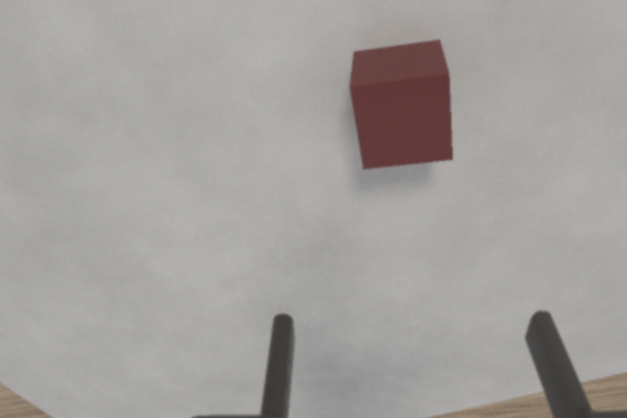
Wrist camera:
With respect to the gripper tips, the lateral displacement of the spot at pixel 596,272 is 126 mm right.
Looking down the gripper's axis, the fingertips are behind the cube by 97 mm.
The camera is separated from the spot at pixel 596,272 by 283 mm.
